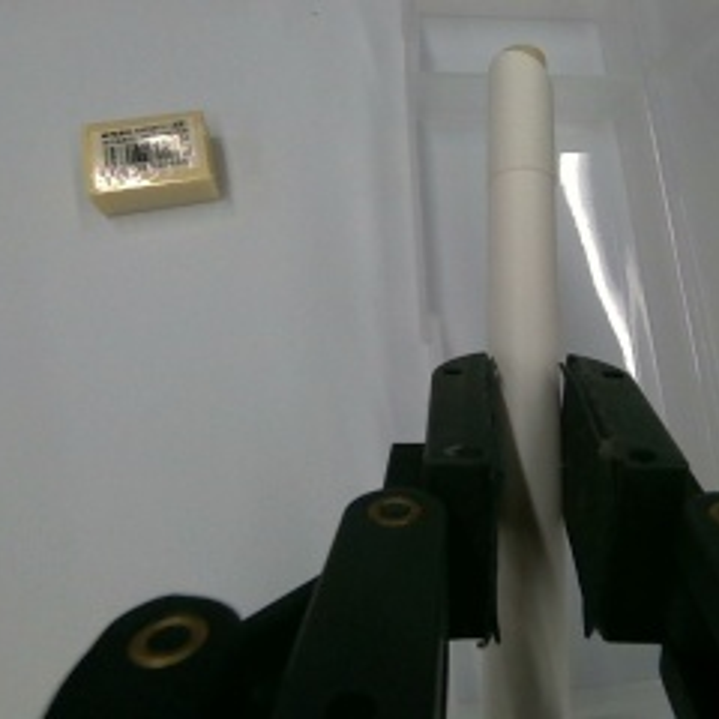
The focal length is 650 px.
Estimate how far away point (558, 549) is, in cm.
8.9
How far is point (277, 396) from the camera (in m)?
0.175
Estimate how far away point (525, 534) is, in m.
0.088
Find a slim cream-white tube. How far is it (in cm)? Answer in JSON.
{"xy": [516, 226], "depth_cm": 10.6}
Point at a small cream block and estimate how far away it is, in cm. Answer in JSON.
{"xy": [151, 157], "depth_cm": 17.7}
